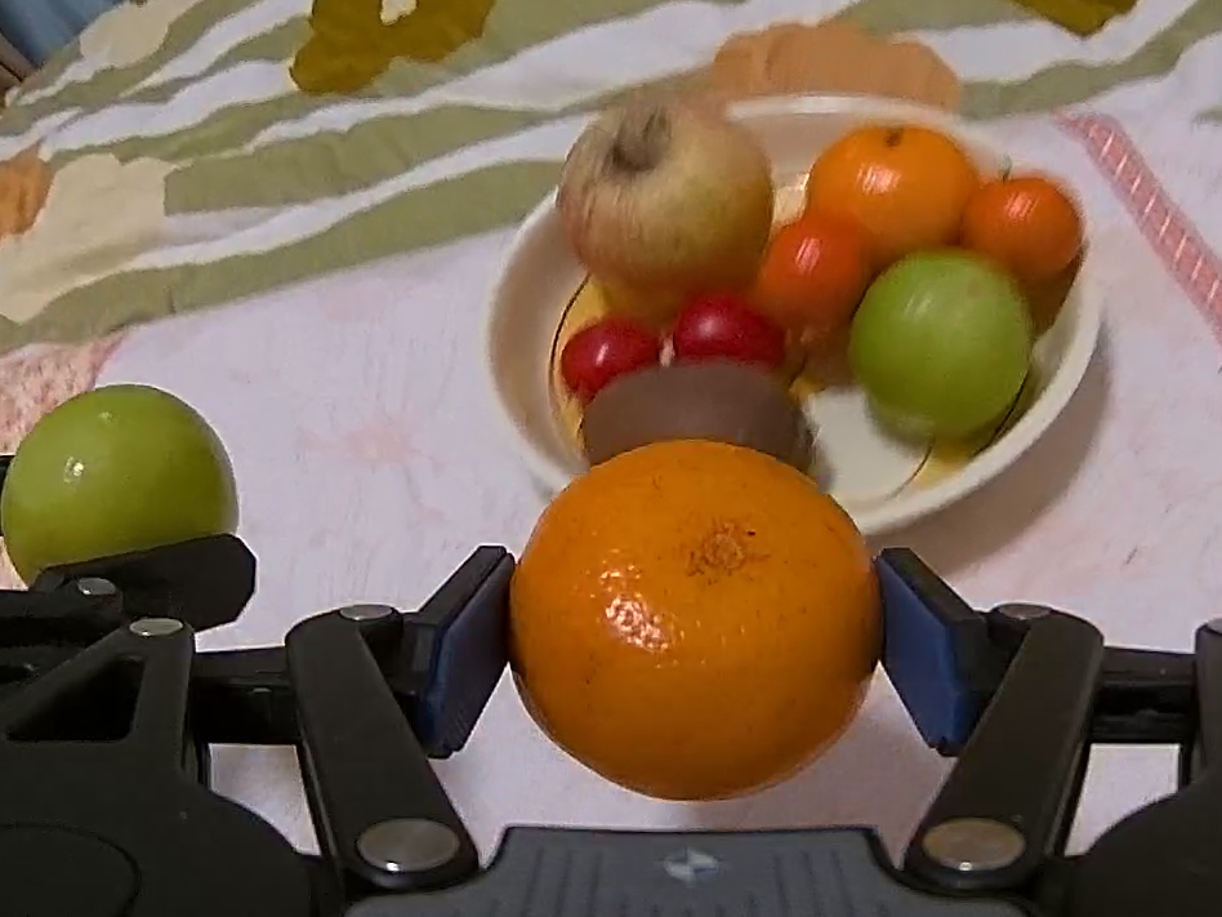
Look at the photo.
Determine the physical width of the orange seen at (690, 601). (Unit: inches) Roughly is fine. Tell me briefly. Just about 2 inches.
